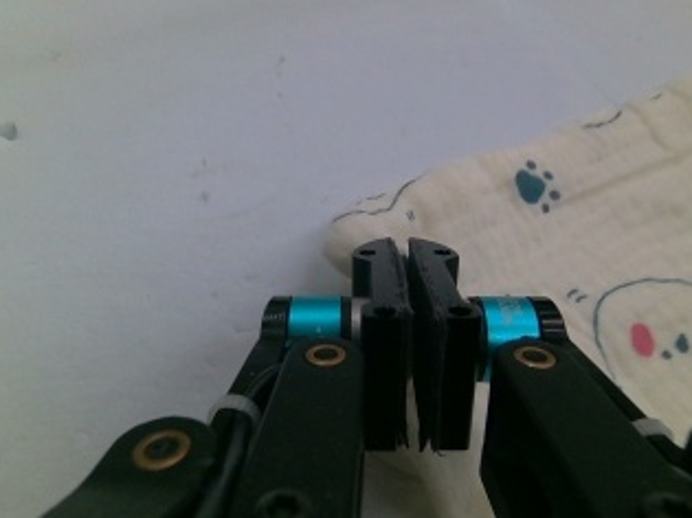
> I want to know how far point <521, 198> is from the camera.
Around 14.6 cm.
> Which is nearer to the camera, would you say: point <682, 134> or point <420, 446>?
Point <420, 446> is nearer the lens.
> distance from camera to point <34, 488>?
Roughly 9.3 cm from the viewpoint.
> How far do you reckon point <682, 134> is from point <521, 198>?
Around 7.9 cm, point to point.
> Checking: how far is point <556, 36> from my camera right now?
Looks like 19.5 cm.
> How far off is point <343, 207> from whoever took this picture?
Maybe 13.6 cm.
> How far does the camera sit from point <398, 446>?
Approximately 8.9 cm.
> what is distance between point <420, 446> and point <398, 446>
Best guess: 0.4 cm.
